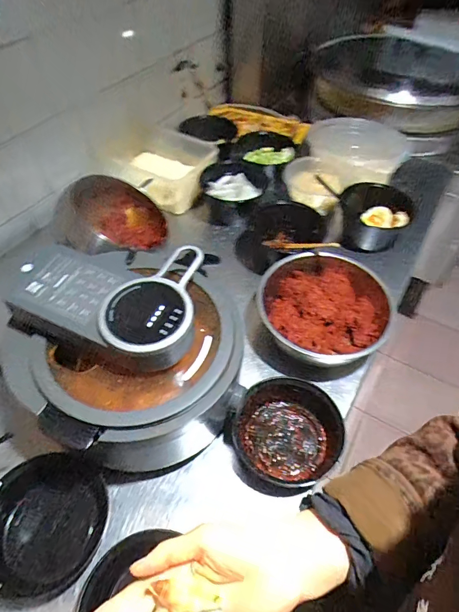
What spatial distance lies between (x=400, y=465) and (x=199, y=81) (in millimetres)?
1244

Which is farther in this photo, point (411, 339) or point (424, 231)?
point (411, 339)

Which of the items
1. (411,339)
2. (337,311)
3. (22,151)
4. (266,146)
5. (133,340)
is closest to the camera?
(133,340)

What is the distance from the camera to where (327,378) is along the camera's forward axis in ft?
2.31

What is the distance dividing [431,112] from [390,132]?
0.554 feet

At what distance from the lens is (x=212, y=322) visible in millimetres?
563

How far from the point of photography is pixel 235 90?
6.510ft

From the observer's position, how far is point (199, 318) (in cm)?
57.0

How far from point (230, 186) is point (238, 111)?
525 mm

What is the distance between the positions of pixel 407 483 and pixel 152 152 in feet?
3.58

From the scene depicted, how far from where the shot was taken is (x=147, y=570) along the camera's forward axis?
0.32m

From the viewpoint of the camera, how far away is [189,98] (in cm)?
126.2

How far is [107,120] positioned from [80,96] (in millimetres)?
93

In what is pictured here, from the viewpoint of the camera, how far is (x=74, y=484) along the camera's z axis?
0.56 metres

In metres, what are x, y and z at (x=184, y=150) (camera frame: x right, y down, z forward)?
(-0.127, -0.444, 1.116)

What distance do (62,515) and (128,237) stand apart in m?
0.53

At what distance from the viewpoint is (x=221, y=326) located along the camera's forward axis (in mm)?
560

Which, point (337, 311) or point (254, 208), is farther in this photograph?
point (254, 208)

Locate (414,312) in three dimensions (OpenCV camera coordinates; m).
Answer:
(0.942, 0.032, 1.990)

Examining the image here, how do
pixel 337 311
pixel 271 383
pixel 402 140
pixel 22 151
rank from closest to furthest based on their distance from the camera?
1. pixel 271 383
2. pixel 337 311
3. pixel 22 151
4. pixel 402 140

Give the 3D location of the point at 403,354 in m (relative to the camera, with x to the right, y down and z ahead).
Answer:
(0.900, 0.248, 2.020)

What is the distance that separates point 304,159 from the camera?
105.2 centimetres

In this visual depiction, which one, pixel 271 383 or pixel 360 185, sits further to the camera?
pixel 360 185
